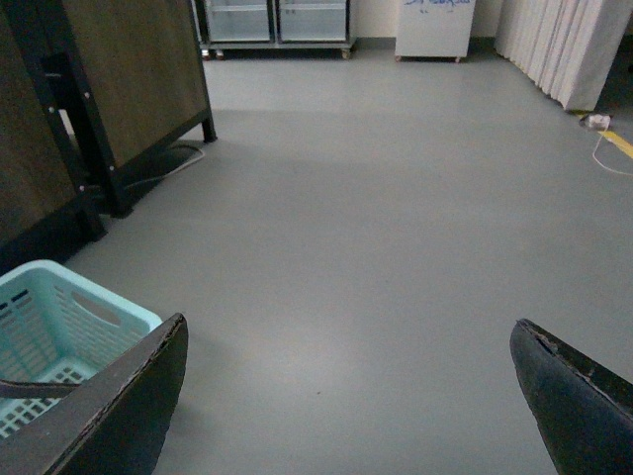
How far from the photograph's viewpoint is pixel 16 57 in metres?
0.81

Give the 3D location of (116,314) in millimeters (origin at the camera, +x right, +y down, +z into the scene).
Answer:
(-279, 100, 544)

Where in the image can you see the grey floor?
[396,248]

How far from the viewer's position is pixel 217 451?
0.59m

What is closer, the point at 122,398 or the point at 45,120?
the point at 122,398

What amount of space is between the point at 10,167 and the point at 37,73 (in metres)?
0.22

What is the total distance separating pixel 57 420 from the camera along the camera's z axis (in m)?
0.06

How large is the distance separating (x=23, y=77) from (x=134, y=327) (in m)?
0.66

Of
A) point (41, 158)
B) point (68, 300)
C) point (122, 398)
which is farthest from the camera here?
point (41, 158)

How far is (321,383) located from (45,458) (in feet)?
2.17

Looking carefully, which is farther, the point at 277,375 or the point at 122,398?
the point at 277,375

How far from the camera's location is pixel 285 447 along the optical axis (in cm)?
58.9

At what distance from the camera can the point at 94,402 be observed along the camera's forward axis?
68mm

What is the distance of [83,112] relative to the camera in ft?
3.19

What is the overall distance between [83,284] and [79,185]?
0.54 meters

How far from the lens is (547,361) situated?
0.279ft

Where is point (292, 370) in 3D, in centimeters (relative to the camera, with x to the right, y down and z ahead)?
(-4.4, 22.9, 70.4)

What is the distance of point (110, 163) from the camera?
1.07 metres
